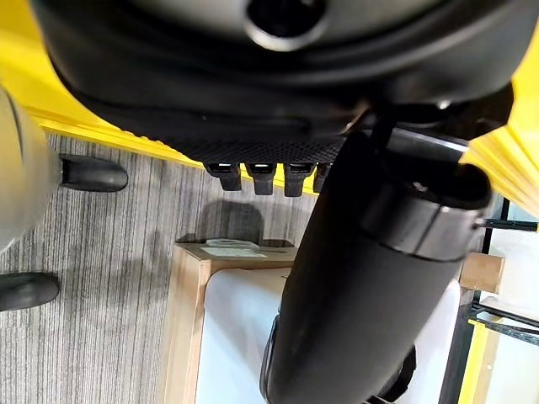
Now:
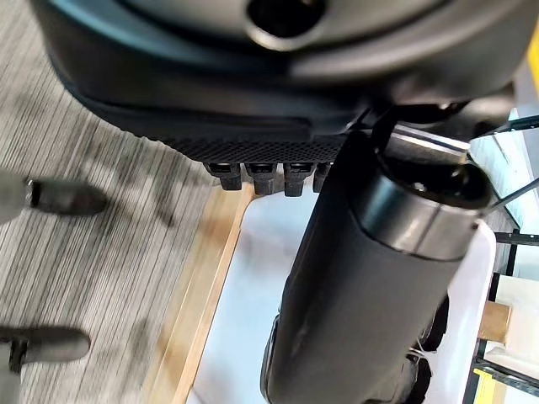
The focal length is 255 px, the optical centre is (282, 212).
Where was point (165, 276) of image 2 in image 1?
[146, 340]
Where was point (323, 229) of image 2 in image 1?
on the gripper
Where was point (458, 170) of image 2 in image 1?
on the gripper
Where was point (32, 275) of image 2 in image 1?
[18, 378]
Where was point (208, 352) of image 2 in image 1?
out of view
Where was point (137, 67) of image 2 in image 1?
on the gripper
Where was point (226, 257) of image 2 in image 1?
[193, 343]
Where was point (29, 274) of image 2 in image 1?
[15, 379]
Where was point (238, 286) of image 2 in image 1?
[204, 387]
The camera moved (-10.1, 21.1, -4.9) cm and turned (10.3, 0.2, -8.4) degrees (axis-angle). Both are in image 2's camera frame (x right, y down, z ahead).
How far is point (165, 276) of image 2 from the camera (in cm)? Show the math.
Same point in image 1: (146, 340)
Lens distortion: small
With the camera's turn undone = (146, 340) rotated by (-10.3, -0.2, 8.4) degrees = (107, 379)
Shift in y = 379 - 276 = 103 px
Pixels from centre = 379 - 212 = 167 px
Depth = (focal length * move down - pixels from centre * move ahead) / shift = (255 * 21.1 - 167 * (-4.9)) / 103 = (5380.5 - (-818.3)) / 103 = 6198.8 / 103 = 60.2 cm
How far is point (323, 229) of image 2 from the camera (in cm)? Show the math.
Same point in image 1: it moves with the camera, so can't triangulate
Estimated depth: about 6.4 cm
